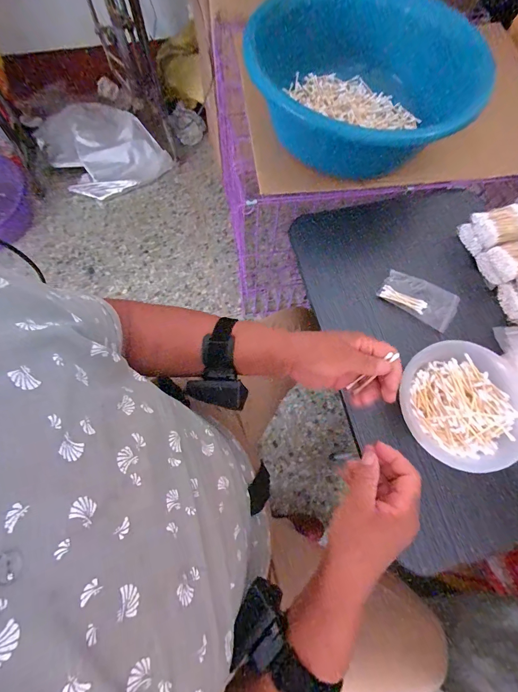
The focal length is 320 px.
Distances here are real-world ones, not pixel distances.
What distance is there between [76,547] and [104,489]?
3.3 centimetres

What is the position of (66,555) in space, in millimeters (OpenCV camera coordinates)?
(-104, 113, 175)

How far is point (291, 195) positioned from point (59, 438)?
1.08 m

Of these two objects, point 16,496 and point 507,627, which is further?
point 507,627

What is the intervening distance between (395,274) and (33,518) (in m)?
0.56

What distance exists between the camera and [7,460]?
16.9cm

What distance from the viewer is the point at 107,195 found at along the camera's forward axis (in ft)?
3.75

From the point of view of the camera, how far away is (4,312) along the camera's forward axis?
20.7cm

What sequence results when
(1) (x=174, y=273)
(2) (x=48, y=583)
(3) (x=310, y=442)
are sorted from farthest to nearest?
(1) (x=174, y=273) > (3) (x=310, y=442) > (2) (x=48, y=583)

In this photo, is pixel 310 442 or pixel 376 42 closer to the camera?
pixel 376 42

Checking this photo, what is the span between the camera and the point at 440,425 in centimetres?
42.8

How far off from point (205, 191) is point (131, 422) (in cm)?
114.4

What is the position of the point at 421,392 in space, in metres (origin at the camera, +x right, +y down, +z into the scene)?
(0.224, 0.064, 0.440)

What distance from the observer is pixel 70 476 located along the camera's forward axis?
19.1 cm

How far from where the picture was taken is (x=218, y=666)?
225 mm

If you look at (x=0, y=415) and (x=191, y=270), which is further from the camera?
(x=191, y=270)

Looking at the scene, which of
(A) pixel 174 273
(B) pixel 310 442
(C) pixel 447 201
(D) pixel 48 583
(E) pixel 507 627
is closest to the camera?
(D) pixel 48 583

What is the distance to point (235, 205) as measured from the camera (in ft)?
3.87

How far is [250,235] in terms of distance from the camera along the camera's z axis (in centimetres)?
115.6

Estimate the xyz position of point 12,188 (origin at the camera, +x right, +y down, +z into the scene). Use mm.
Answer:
(-860, -550, 1121)

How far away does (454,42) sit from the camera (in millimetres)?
625

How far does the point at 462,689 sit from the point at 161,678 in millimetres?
502

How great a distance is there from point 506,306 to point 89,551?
0.63 meters
